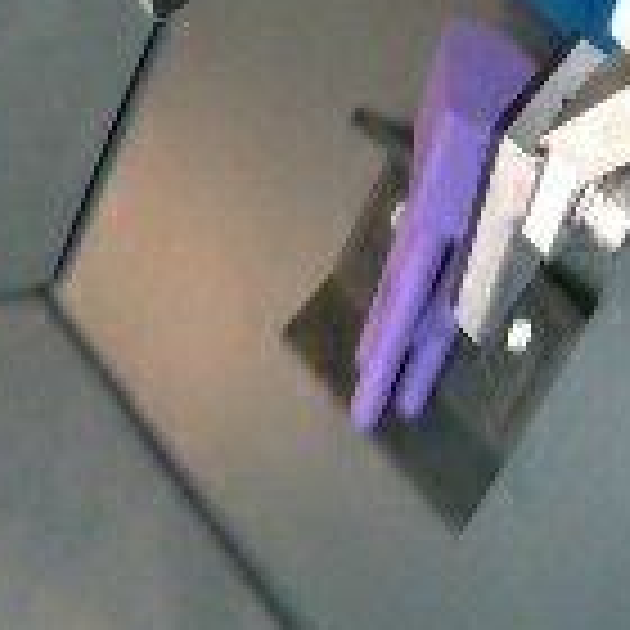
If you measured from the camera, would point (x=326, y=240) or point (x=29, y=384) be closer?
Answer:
point (x=326, y=240)
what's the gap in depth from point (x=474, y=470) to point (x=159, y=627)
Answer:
around 6.2cm
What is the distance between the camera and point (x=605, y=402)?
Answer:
around 35.0cm
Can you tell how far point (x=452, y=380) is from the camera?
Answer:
around 37.5cm
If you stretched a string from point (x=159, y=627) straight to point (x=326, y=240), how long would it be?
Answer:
around 20.0cm
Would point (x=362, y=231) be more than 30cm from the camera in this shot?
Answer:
yes
